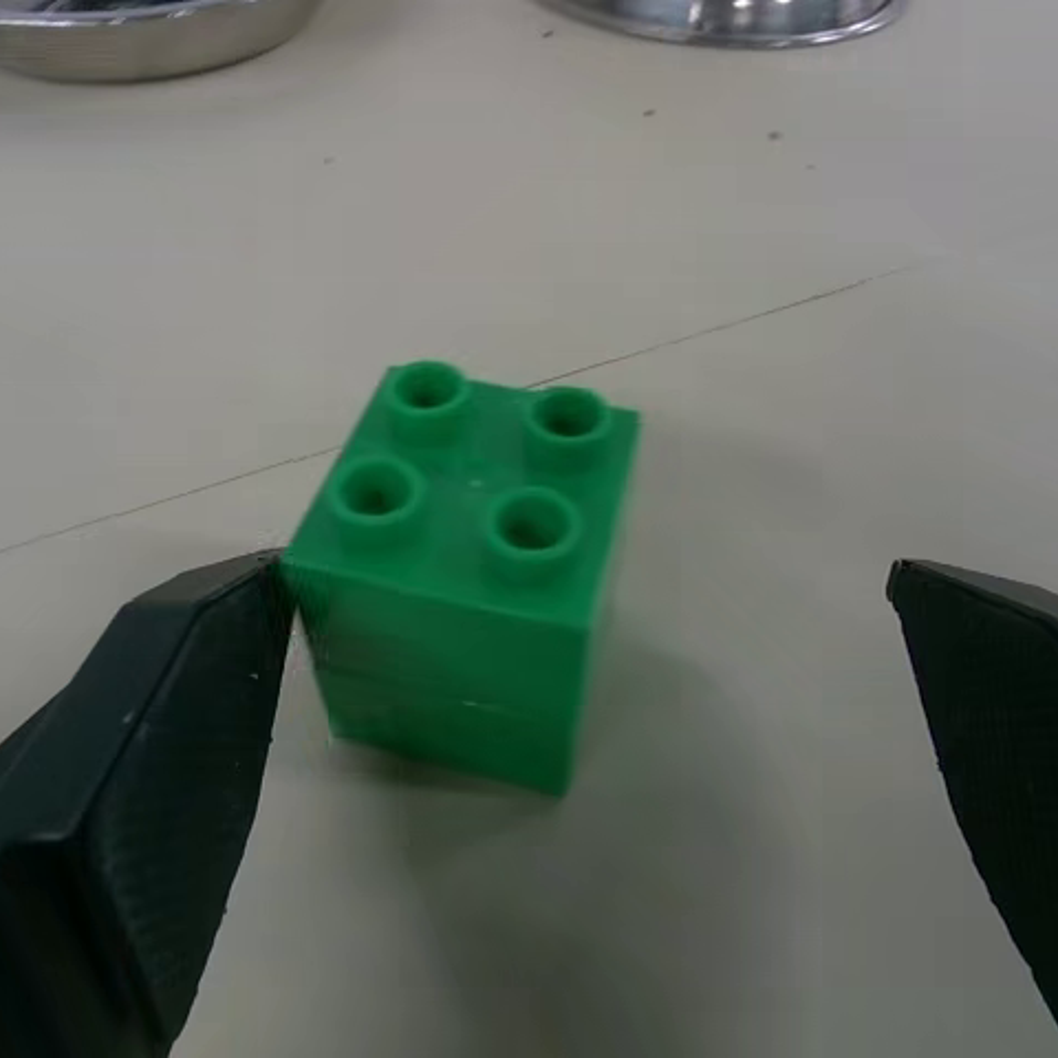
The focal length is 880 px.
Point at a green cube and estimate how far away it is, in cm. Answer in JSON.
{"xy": [463, 569], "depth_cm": 9.3}
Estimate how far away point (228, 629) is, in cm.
7.8
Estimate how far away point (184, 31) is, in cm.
24.5
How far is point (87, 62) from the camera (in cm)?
24.8
